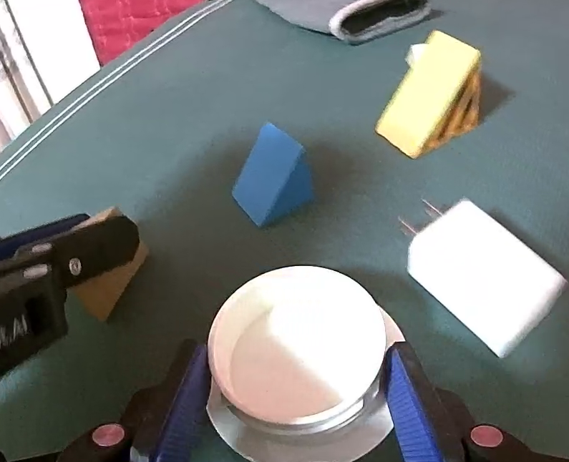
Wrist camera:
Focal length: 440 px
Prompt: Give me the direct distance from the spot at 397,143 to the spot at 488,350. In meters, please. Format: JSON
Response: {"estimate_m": 0.108}

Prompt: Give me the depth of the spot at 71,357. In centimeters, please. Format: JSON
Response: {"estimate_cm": 15.8}

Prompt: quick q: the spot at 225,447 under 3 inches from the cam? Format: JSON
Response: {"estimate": false}

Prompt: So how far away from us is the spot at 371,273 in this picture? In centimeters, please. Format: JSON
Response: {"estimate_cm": 15.6}

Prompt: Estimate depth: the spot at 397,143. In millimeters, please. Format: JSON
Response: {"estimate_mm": 199}

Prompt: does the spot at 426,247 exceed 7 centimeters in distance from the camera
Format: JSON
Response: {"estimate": true}

